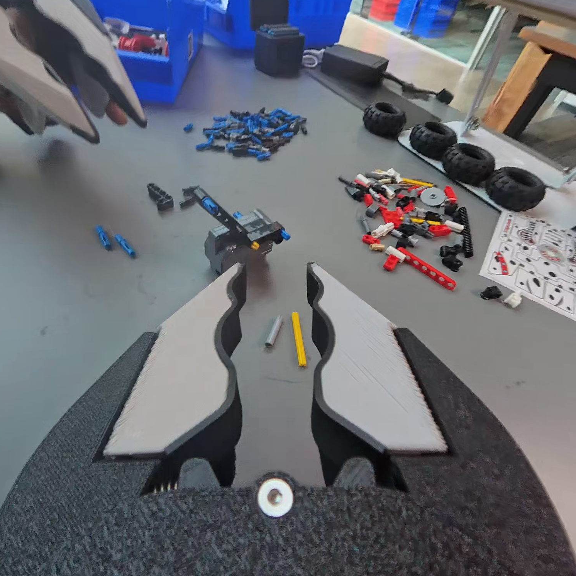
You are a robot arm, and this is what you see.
camera to the grey tube seen at (273, 331) distance pls
0.20 m
Which is closer: pixel (436, 118), the yellow axle seen at (299, 338)?
the yellow axle seen at (299, 338)
Is it more than 0.53 m from the camera to the sticker sheet seen at (546, 268)?
no
Which is farther away in this picture, pixel (205, 401) or pixel (14, 135)?
pixel (14, 135)
Pixel (237, 111) and pixel (507, 201): which one is nearer to the camera?
pixel (507, 201)
